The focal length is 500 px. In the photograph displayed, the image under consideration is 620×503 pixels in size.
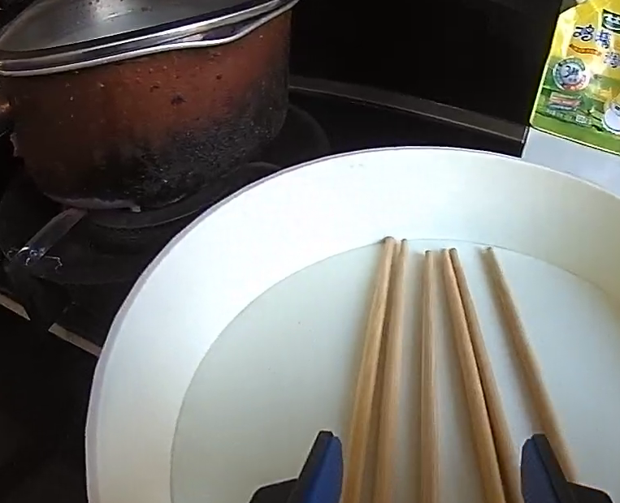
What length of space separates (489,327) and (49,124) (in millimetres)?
249

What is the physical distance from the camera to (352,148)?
1.409 feet

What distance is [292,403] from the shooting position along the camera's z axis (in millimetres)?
208

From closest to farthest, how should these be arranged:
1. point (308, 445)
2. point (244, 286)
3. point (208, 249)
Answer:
1. point (308, 445)
2. point (208, 249)
3. point (244, 286)

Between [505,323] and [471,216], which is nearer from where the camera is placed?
[505,323]

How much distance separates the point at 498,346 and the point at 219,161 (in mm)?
175

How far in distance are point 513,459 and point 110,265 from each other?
0.741 feet

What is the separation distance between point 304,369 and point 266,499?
13.3cm

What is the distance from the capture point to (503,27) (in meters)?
0.40

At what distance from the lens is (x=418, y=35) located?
0.45m

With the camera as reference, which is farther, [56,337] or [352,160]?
[56,337]

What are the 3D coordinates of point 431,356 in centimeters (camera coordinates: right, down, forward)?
(5.5, 4.8, 21.8)

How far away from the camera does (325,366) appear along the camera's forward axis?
8.72 inches

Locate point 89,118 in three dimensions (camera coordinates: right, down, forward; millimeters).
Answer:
(-110, -66, 221)

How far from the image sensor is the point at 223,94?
0.24 meters

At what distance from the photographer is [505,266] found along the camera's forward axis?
26.9 cm

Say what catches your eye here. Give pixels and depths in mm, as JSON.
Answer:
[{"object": "dark lidded pot", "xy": [141, 85], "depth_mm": 215}, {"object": "yellow seasoning pouch", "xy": [604, 77], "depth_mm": 421}]

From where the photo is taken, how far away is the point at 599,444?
18.3 cm
